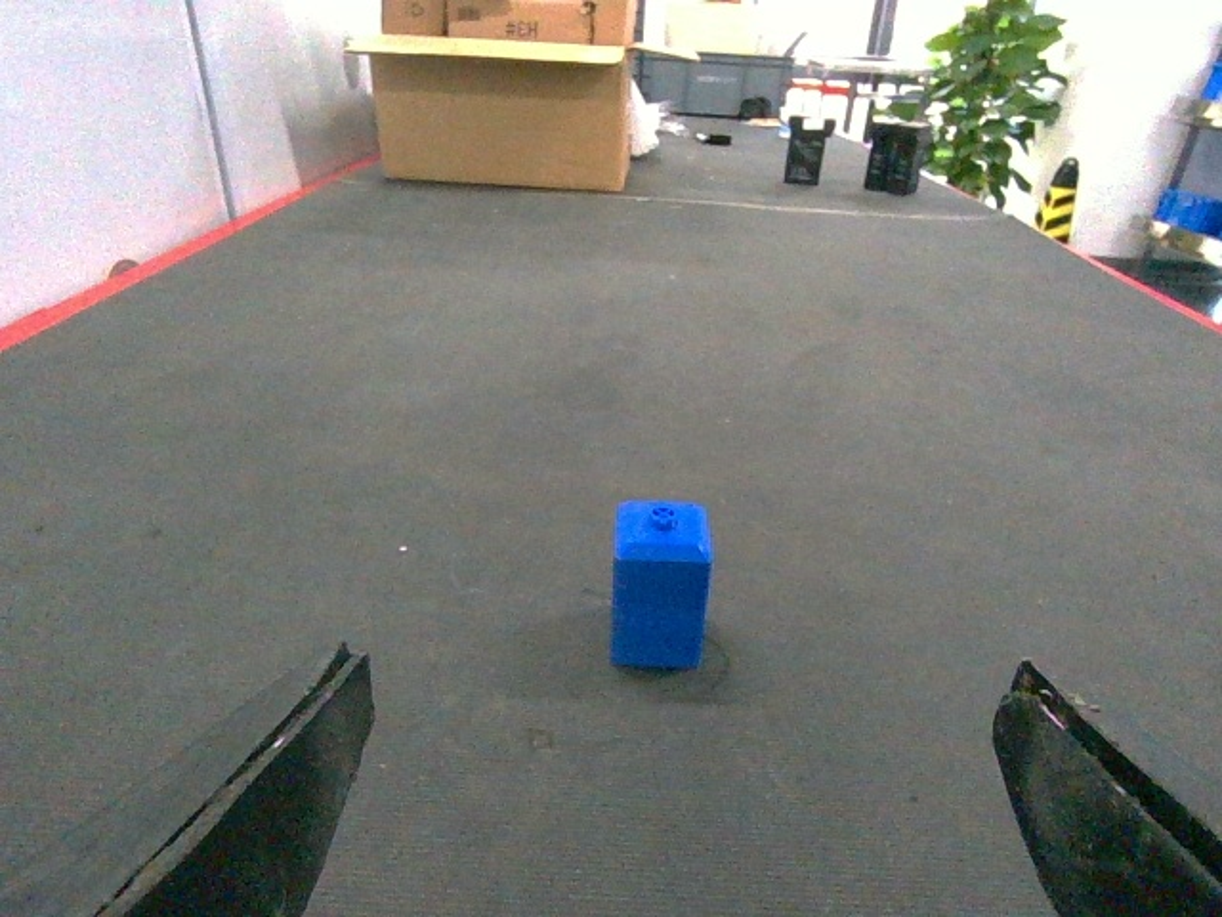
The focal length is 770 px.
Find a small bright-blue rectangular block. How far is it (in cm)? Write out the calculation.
Location: (659, 583)
Opposite edges: (658, 667), (665, 501)
Span in pixels = sqrt((665 - 658)^2 + (667 - 501)^2) = 166 px
True span ≈ 8.3 cm
Depth = focal length * true span / span in pixels = 770 * 8.3 / 166 = 38.5 cm
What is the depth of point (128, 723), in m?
0.34
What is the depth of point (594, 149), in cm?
140.3
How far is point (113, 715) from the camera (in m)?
0.34
